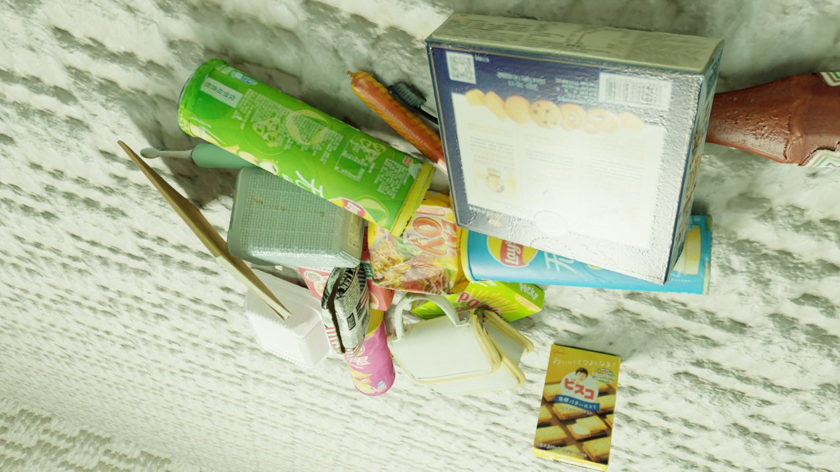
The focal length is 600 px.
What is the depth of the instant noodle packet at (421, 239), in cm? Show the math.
Opposite edges: (429, 190), (430, 294)
Physical size across the view ≈ 10.5 cm
Apparent size = √((430 − 429)² + (294 − 190)²) = 104 px
Distance from the camera = focal length × physical size / apparent size = 600 × 10.5 / 104 = 60.6 cm
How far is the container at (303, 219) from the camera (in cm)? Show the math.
Opposite edges: (231, 211), (363, 232)
Physical size across the view ≈ 13.4 cm
Apparent size = √((363 − 231)² + (232 − 211)²) = 134 px
Distance from the camera = focal length × physical size / apparent size = 600 × 13.4 / 134 = 60.0 cm
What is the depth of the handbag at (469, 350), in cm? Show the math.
Opposite edges: (387, 340), (525, 380)
Physical size across the view ≈ 17.6 cm
Apparent size = √((525 − 387)² + (380 − 340)²) = 144 px
Distance from the camera = focal length × physical size / apparent size = 600 × 17.6 / 144 = 73.3 cm
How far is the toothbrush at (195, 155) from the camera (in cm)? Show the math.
Opposite edges: (139, 152), (254, 165)
Physical size across the view ≈ 12.0 cm
Apparent size = √((254 − 139)² + (165 − 152)²) = 116 px
Distance from the camera = focal length × physical size / apparent size = 600 × 12.0 / 116 = 62.1 cm
